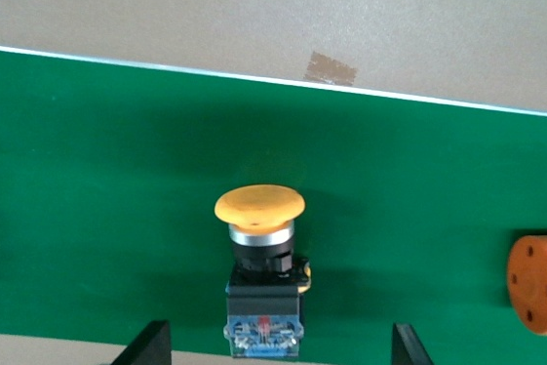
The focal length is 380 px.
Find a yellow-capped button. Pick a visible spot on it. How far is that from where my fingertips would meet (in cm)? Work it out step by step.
Where the fingertips would meet: pixel (284, 333), depth ≈ 16.4 cm
Yellow-capped button: pixel (260, 209), depth ≈ 16.1 cm
Ahead = object depth − fingertip depth = 16.1 − 16.4 = -0.3 cm
Right of the fingertips ≈ -1.0 cm
Down from the fingertips ≈ -5.4 cm
Distance = √(ahead² + right² + down²) = √((-0.3)² + (-1.0)² + (-5.4)²) = 5.5 cm
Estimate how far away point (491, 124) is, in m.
0.170
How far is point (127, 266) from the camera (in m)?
0.191
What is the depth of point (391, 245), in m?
0.188
